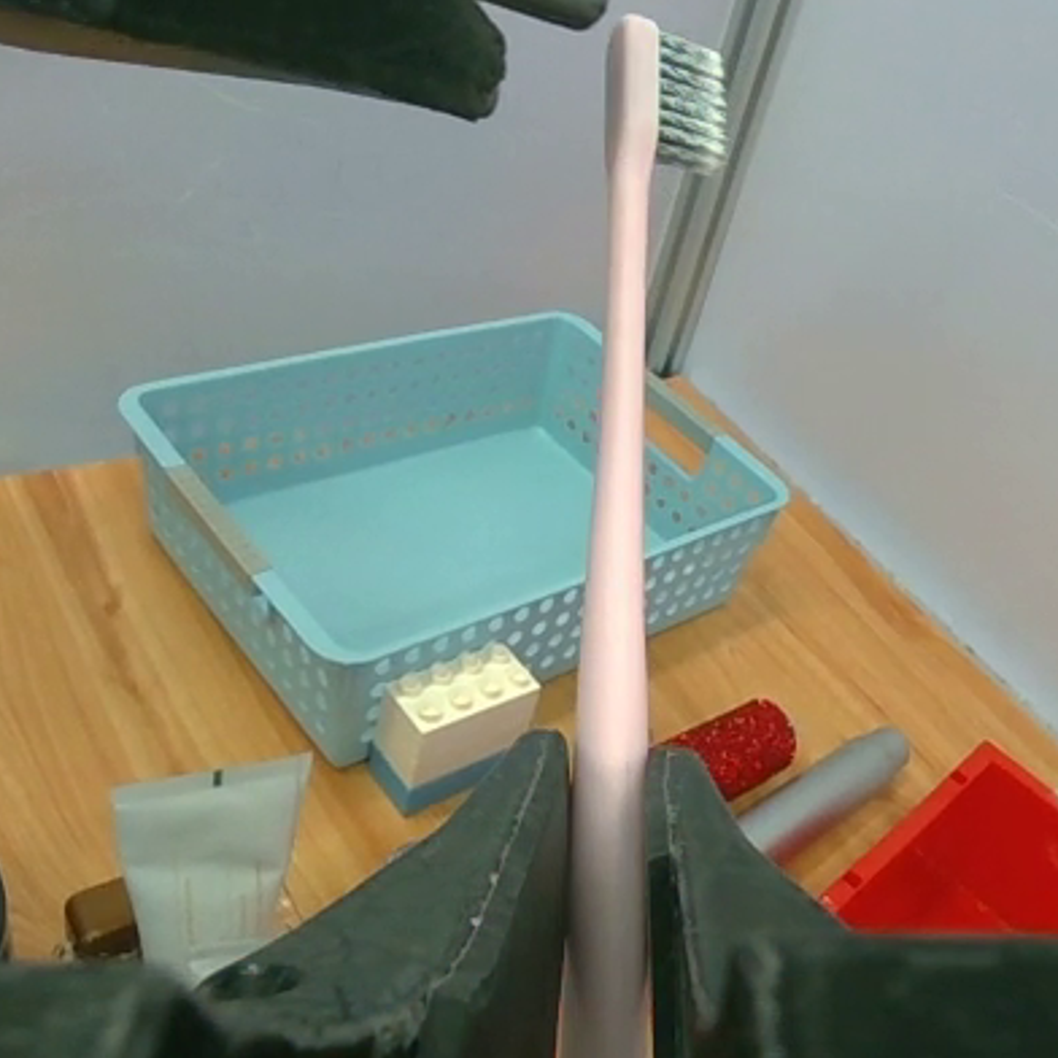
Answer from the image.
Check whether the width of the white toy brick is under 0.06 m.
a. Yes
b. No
a.
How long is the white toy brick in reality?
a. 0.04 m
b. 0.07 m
b.
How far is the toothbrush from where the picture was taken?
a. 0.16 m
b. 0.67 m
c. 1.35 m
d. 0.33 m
a.
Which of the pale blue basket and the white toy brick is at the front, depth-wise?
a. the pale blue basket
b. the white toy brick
b.
